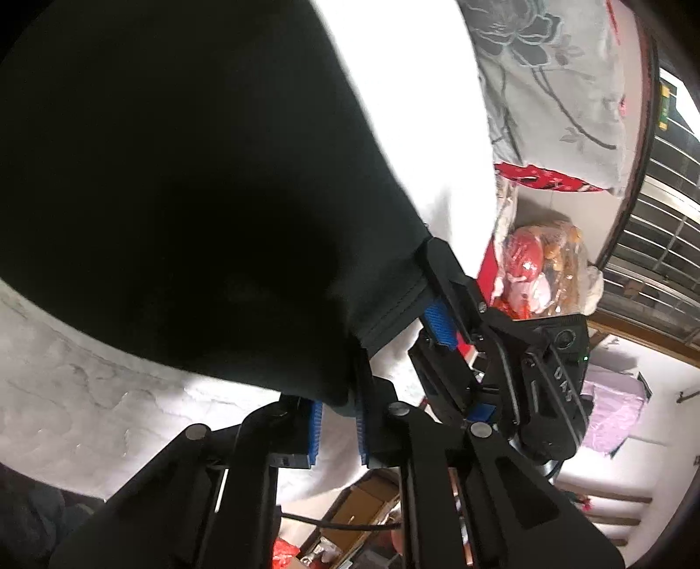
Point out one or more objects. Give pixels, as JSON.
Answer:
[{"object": "barred window", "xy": [647, 245]}, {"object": "white quilted mattress", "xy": [65, 393]}, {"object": "black pants", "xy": [184, 197]}]

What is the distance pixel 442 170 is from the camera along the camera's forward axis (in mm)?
182

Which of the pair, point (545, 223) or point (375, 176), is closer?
point (375, 176)

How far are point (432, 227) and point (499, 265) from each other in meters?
0.64

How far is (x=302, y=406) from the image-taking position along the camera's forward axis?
0.09m

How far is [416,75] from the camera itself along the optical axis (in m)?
0.12

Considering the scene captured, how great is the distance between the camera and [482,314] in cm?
12.9

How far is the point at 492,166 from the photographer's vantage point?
363 mm

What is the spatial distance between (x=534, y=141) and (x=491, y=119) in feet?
0.26

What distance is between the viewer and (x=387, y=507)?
1.45 m

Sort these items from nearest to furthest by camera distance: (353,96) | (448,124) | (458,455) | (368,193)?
(458,455)
(353,96)
(368,193)
(448,124)

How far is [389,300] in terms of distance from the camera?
13.8 centimetres

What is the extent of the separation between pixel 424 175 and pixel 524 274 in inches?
29.39

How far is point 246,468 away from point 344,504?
7.606 ft

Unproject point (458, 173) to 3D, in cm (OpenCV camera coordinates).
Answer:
(11.2, -10.6, 21.6)

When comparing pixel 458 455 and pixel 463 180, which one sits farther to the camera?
pixel 463 180

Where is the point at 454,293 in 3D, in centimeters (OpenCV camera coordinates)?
(6.2, 0.3, 13.5)

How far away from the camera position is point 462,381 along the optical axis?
0.15 metres
